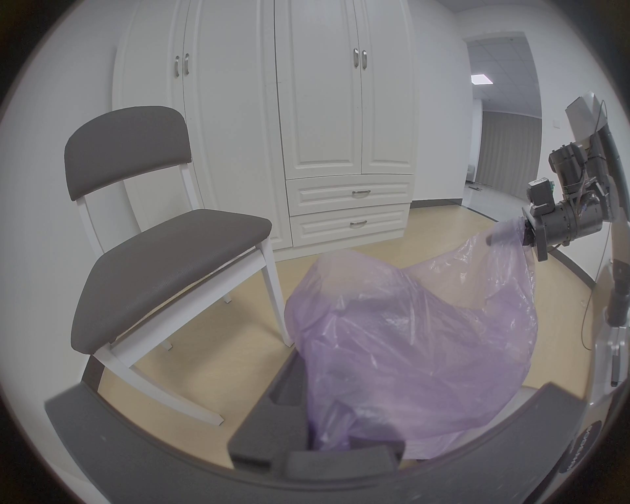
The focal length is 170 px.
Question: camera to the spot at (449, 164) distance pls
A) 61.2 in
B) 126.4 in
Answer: A

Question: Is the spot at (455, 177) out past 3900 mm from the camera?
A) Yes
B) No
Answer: B

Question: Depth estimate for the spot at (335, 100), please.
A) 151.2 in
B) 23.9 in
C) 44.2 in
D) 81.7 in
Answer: B

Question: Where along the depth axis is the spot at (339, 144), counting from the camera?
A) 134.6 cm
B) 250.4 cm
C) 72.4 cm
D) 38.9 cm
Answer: C

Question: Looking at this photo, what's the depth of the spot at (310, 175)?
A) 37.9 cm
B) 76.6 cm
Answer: B

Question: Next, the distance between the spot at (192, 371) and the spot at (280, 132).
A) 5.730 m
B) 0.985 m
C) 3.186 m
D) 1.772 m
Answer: B

